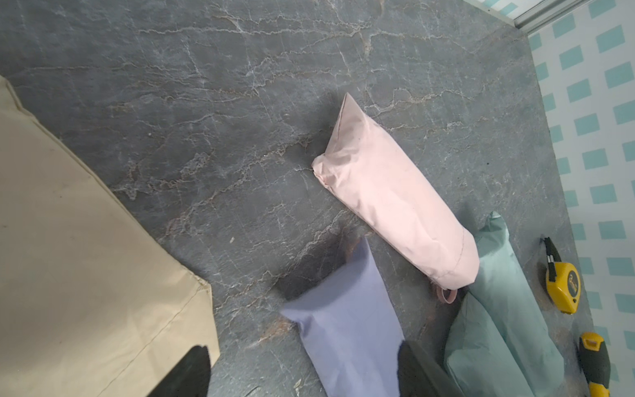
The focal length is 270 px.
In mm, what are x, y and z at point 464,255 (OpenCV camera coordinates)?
(127, 47, 246)

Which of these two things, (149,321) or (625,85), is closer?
(149,321)

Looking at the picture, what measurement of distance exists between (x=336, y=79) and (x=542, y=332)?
0.319 metres

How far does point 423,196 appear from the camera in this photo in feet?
0.747

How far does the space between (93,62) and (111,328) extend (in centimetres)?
13.7

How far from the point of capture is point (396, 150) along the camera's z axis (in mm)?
223

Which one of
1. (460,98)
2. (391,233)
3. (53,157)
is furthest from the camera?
(460,98)

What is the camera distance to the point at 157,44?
173 millimetres

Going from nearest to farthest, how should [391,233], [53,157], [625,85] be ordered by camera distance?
[53,157] → [391,233] → [625,85]

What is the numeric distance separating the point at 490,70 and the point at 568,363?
0.428 meters

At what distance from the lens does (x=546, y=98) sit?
581 mm

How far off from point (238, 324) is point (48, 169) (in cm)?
12.5

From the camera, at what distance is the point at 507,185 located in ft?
1.342

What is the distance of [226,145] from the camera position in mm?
187

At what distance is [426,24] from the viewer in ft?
1.178

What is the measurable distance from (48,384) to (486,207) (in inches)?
16.61

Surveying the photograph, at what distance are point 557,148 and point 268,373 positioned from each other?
66.8cm

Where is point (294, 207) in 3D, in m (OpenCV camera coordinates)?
(-0.018, 0.006, 0.208)

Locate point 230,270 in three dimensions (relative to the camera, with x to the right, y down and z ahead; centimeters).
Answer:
(-5.7, 4.4, 17.5)

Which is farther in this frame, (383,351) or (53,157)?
(383,351)

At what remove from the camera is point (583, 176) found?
21.37 inches

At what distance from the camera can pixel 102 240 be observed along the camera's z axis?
121 mm
